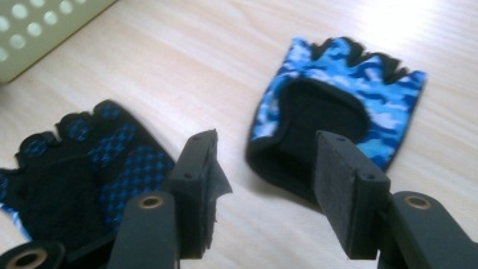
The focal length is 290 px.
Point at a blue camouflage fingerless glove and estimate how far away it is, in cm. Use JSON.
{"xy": [339, 90], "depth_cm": 17.3}
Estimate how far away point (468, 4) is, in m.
0.229
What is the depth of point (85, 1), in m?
0.238
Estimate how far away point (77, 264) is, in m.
0.058
